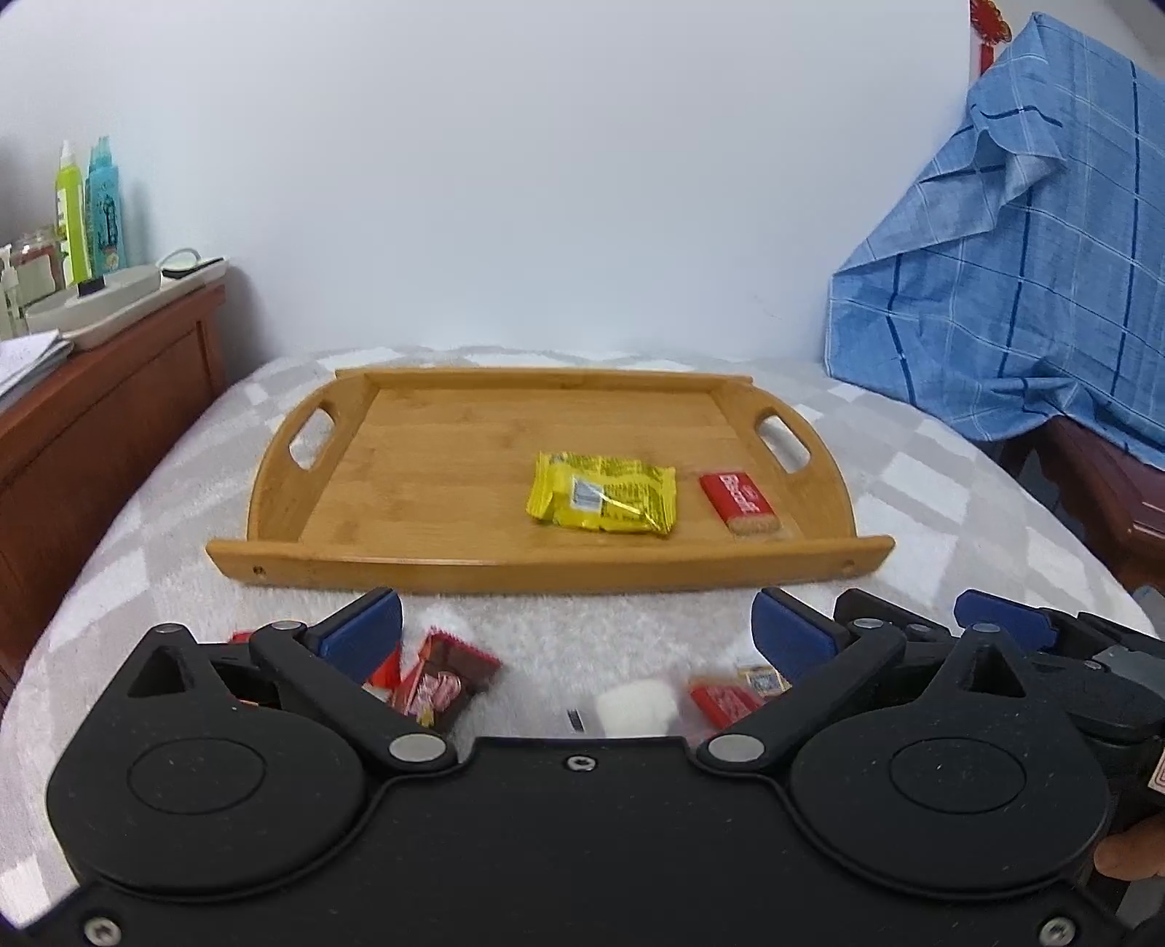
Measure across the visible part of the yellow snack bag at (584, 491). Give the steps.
True size: about 8.4 cm
Opposite edges: (532, 486), (675, 501)
Apparent size = sqrt((675 - 532)^2 + (501 - 486)^2) = 144 px
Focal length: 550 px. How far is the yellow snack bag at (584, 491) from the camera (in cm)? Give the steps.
Depth = focal length * true size / apparent size = 550 * 8.4 / 144 = 32.1 cm
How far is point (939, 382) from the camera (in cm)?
58.6
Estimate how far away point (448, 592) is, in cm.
26.4
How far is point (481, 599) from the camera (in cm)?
26.7
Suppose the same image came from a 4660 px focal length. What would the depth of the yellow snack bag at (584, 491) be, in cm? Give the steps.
Depth = focal length * true size / apparent size = 4660 * 8.4 / 144 = 271.8 cm
